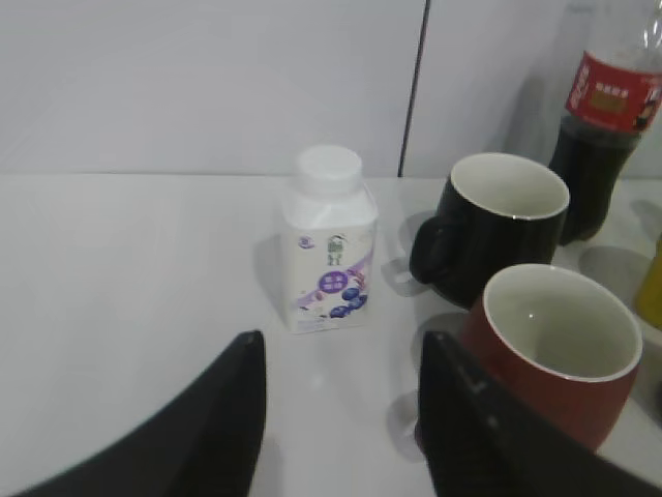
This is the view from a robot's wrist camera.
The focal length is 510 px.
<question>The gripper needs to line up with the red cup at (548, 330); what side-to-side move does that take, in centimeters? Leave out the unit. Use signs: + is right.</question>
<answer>+12.3</answer>
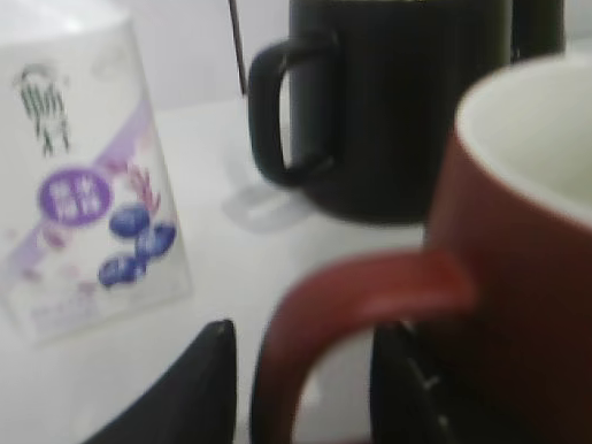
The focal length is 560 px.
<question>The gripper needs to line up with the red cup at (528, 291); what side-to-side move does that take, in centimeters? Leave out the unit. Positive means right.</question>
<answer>+3.1</answer>
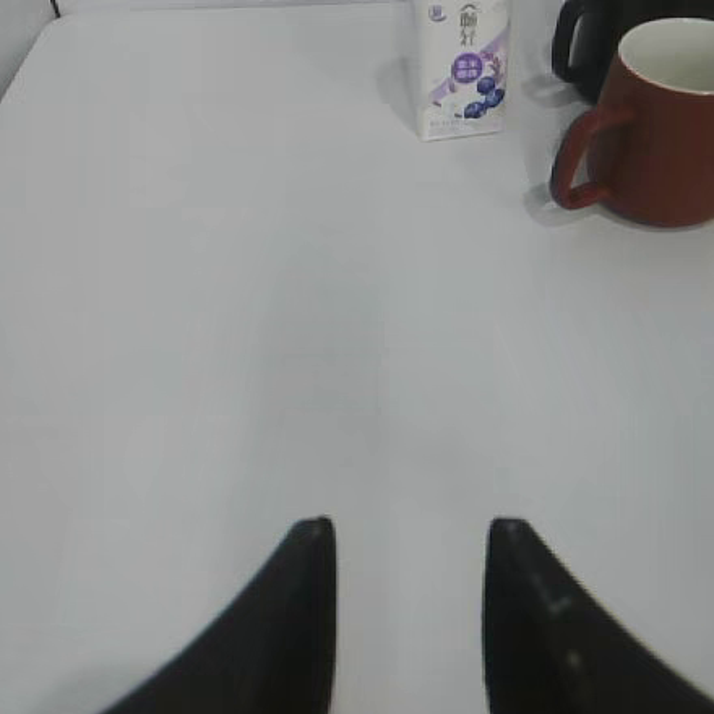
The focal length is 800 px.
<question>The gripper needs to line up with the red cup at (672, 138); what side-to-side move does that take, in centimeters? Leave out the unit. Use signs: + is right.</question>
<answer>+13.7</answer>
